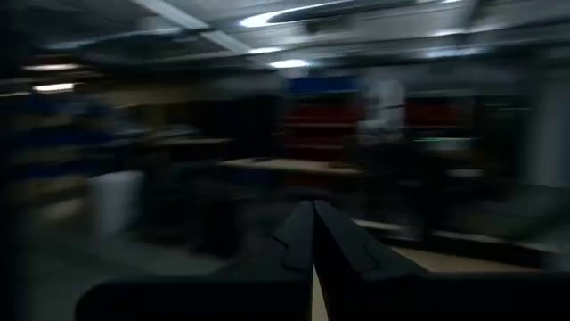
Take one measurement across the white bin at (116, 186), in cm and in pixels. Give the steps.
Actual size ≈ 64.7 cm
Edges: (114, 172), (123, 230)
Size in the image = √((123 - 114)² + (230 - 172)²) = 59 px
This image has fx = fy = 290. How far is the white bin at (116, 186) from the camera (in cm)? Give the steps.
Depth = focal length × actual size / size in the image = 290 × 64.7 / 59 = 318.0 cm
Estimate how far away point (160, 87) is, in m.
4.426
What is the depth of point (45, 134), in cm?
349.7
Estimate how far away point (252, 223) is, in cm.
324.7
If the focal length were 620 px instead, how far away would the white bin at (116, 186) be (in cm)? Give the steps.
Depth = focal length × actual size / size in the image = 620 × 64.7 / 59 = 679.9 cm
